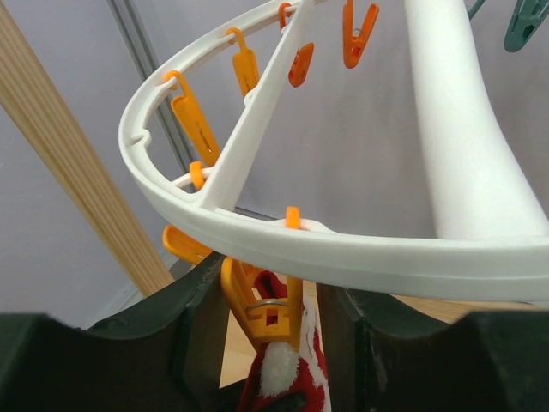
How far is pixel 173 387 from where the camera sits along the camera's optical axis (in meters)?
0.06

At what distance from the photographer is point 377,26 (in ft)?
1.42

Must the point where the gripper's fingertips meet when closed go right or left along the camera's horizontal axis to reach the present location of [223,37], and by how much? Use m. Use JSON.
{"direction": "left", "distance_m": 0.038}

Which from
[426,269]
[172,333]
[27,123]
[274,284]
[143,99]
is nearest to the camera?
[172,333]

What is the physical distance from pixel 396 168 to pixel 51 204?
0.54 metres

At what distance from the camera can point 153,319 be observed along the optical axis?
3.05 inches

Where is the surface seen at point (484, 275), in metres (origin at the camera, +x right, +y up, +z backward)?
(0.047, -0.016, -0.082)

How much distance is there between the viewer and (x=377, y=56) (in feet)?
1.50

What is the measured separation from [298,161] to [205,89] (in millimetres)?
206

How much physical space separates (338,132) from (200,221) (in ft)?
1.56

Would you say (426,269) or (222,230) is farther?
(222,230)

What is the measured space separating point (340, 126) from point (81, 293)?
54.2 cm

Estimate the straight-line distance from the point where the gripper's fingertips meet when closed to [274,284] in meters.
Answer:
0.02

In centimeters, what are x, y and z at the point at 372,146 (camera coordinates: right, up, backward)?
(14.4, 8.7, -54.4)

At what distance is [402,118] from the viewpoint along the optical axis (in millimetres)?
490

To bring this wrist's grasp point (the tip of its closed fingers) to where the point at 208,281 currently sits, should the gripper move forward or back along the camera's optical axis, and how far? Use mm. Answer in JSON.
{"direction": "back", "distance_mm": 44}

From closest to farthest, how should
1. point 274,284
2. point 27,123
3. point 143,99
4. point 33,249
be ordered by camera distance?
point 274,284
point 143,99
point 27,123
point 33,249

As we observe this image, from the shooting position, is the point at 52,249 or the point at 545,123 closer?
the point at 545,123

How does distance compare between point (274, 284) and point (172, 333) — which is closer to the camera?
point (172, 333)

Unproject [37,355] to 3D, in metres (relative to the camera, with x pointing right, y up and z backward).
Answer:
(-0.022, -0.014, -0.034)

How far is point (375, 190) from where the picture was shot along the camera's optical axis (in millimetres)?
598

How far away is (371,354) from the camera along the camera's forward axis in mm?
62

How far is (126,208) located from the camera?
17.51 inches

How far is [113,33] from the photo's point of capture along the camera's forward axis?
611 mm

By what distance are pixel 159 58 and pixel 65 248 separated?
366 mm

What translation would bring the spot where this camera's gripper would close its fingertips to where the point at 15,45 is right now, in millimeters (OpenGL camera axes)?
(-216, 155, -163)

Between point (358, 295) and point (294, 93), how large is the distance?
502mm
